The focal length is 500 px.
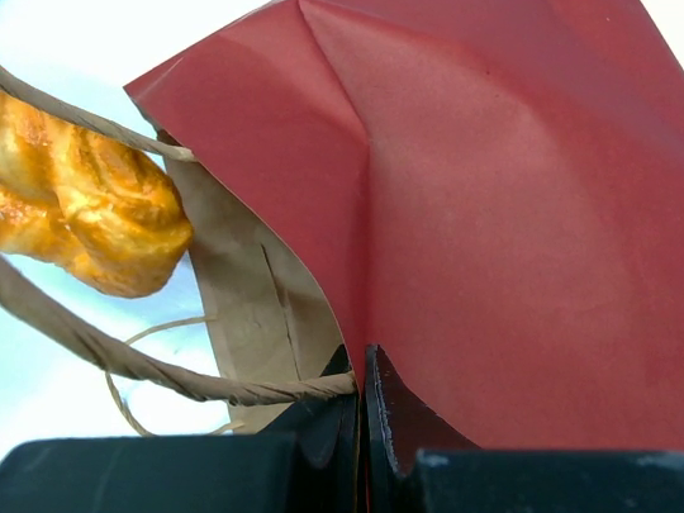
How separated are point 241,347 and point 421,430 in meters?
0.25

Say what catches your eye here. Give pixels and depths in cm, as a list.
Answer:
- red paper (494, 191): 28.8 cm

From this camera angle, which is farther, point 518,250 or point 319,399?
point 518,250

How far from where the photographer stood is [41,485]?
3.2cm

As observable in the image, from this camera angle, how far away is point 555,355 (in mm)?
265

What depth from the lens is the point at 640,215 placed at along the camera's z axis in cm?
28.1

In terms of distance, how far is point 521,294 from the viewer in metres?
0.27

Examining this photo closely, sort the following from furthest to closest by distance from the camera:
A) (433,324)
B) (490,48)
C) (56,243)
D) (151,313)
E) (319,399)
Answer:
1. (151,313)
2. (490,48)
3. (433,324)
4. (56,243)
5. (319,399)

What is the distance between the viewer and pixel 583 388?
261 millimetres

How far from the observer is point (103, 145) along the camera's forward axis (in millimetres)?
211

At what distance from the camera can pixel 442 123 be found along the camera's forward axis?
29.5cm

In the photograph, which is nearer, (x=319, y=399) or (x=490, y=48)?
(x=319, y=399)

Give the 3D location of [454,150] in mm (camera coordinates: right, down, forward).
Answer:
(66, -63, 293)

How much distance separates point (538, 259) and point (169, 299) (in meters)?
0.24

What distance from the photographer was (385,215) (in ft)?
0.92

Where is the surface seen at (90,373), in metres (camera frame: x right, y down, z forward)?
(-0.170, 0.079, 0.341)

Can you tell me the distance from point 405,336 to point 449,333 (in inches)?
0.94

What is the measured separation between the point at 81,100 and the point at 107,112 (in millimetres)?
24
